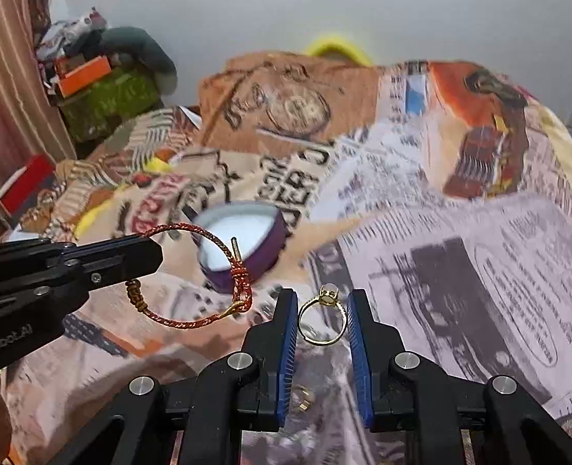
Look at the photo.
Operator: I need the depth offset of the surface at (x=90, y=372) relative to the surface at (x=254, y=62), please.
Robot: -400 millimetres
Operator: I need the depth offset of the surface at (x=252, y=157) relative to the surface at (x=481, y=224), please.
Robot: 291 millimetres
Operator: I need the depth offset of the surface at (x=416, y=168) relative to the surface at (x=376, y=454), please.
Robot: 259 millimetres
